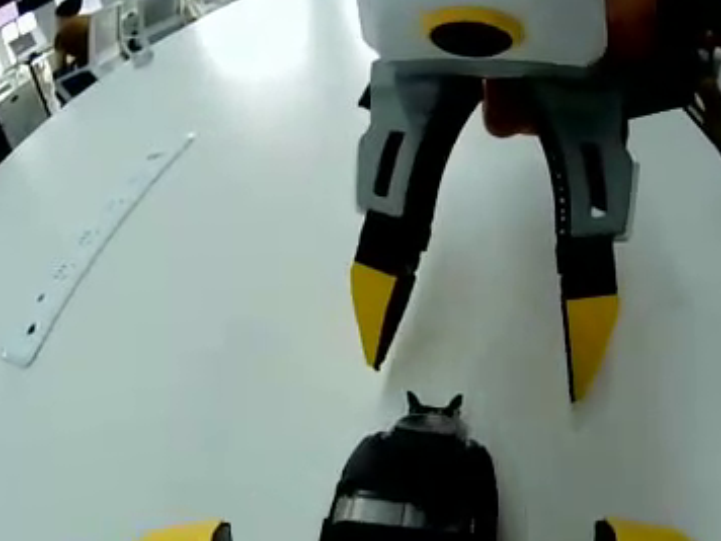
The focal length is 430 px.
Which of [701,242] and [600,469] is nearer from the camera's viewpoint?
[600,469]

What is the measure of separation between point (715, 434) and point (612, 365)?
0.236 feet

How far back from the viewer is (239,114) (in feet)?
1.560

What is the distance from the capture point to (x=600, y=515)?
0.142m

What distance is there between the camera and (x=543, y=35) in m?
0.098

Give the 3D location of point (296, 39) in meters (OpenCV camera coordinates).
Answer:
(-0.131, -0.424, 0.704)

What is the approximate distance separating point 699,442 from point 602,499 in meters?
0.065

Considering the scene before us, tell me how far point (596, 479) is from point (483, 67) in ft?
0.589

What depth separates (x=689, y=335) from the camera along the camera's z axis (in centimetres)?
19.4

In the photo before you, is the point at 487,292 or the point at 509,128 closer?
the point at 509,128

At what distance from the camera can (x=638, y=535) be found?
0.072 meters

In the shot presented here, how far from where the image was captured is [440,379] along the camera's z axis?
20.5 centimetres

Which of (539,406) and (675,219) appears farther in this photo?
(675,219)

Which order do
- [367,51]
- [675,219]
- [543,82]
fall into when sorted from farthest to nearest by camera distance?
1. [367,51]
2. [675,219]
3. [543,82]

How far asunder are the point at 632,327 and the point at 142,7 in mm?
4444

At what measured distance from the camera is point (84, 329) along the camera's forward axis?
0.897 ft

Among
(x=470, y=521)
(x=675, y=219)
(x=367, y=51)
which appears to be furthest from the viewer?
(x=367, y=51)

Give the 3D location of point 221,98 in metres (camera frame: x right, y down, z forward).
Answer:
(-0.195, -0.236, 0.534)

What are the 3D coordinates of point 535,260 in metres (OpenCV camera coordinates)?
(0.108, -0.008, 0.251)

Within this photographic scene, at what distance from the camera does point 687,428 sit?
0.158 metres

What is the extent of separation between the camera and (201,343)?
245mm

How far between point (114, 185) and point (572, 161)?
454 millimetres

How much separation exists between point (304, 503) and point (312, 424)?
4.0 cm
